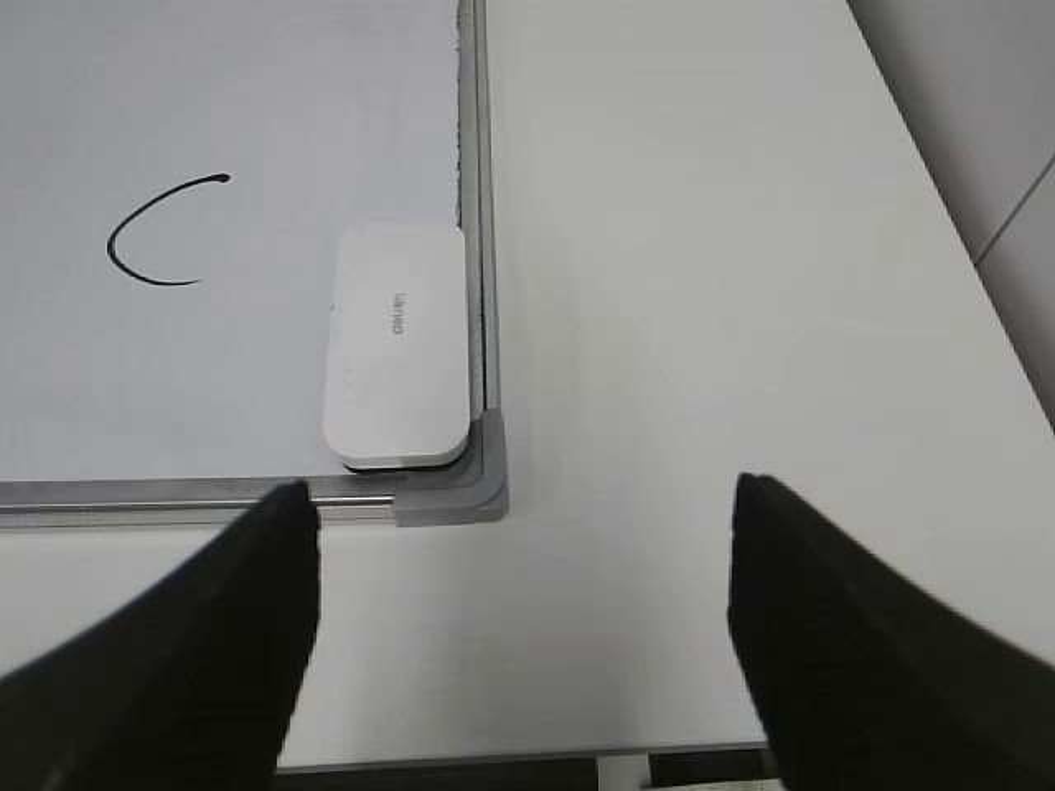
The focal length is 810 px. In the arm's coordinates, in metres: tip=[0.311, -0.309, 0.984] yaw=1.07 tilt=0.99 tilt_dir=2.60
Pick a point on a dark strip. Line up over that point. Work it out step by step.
Dark strip: pixel (218, 177)
Spot straight below the gripper: (478, 741)
Gap right in the picture ≈ -0.149 m
Gap up in the picture ≈ 0.290 m
Picture right, in the arm's axes = (cos(yaw), sin(yaw)) = (cos(1.07), sin(1.07)) = (0.480, 0.877)
Picture up, in the arm's axes = (-sin(yaw), cos(yaw)) = (-0.877, 0.480)
Move = gap right * picture right + gap up * picture up = -0.149 * (0.480, 0.877) + 0.290 * (-0.877, 0.480) = (-0.326, 0.009) m
Goal = tip + move = (0.311, -0.309) + (-0.326, 0.009) = (-0.015, -0.300) m
Length of the move = sqrt((-0.326)^2 + 0.009^2) = 0.326 m
Lined up to begin with (within 0.02 m)? 0.326 >= 0.02, so no
